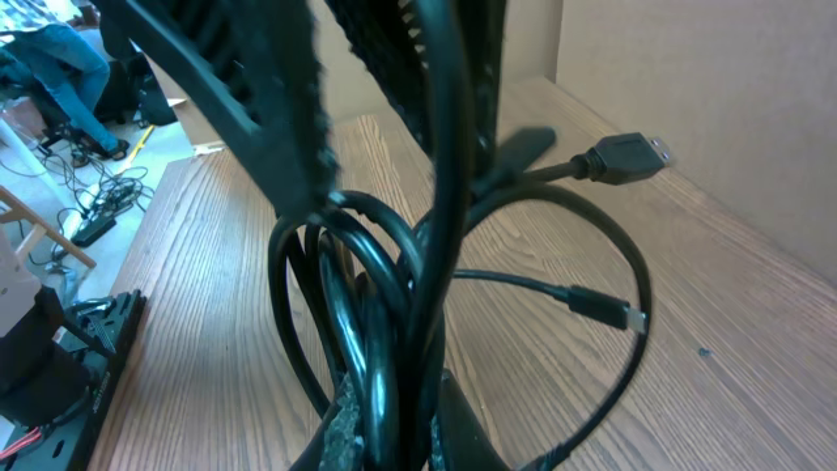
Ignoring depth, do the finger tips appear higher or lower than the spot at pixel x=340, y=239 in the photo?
Lower

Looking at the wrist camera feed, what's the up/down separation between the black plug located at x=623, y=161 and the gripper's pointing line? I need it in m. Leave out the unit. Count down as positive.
-0.035

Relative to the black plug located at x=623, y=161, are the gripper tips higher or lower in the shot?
Lower

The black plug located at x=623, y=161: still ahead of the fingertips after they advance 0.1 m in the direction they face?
No

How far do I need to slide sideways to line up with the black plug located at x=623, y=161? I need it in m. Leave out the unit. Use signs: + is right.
0.068

